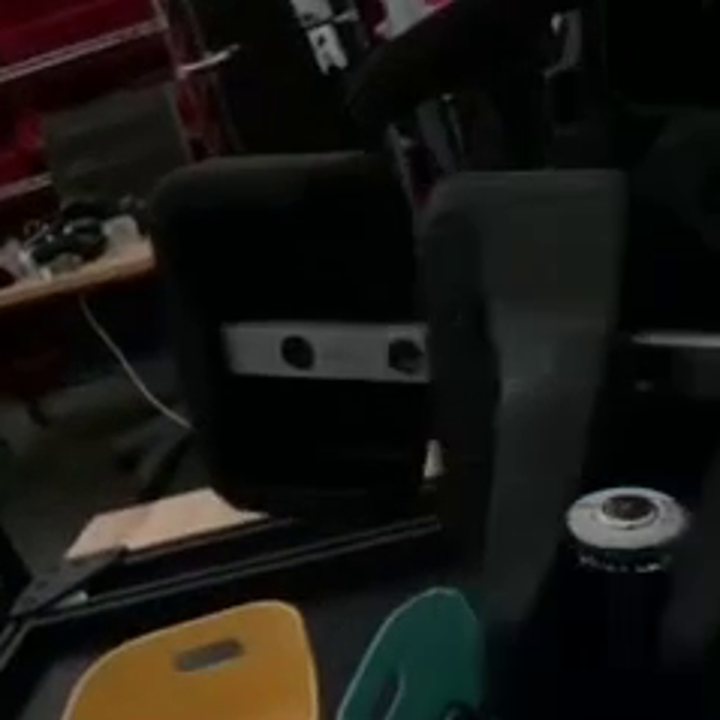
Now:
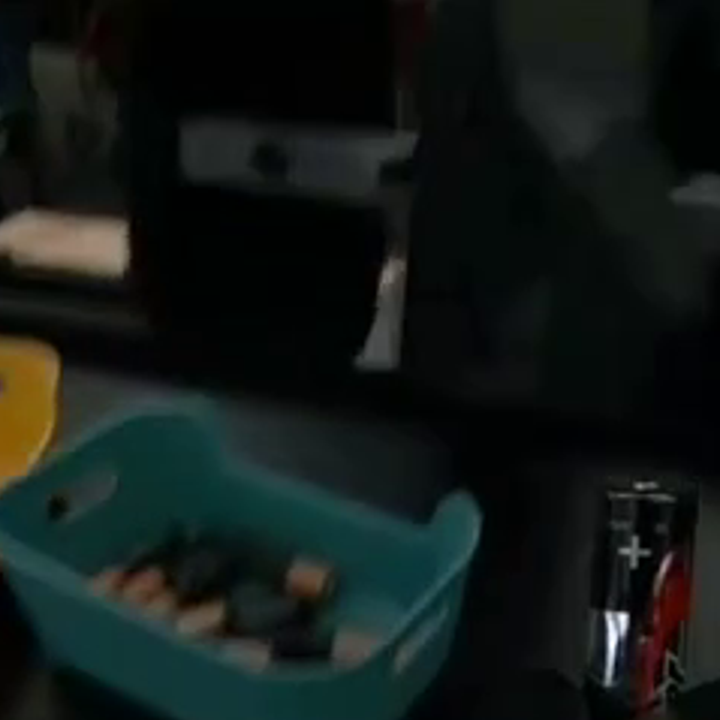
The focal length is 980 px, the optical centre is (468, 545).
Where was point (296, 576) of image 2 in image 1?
hidden
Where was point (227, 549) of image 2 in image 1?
hidden
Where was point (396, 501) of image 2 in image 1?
hidden
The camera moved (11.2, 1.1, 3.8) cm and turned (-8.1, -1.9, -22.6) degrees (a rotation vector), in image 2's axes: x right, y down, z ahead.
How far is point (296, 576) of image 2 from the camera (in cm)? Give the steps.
In image 1: hidden, so can't triangulate
Depth by eye ≈ 36.8 cm
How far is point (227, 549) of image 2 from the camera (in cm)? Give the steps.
In image 1: hidden, so can't triangulate
Depth by eye ≈ 38.5 cm
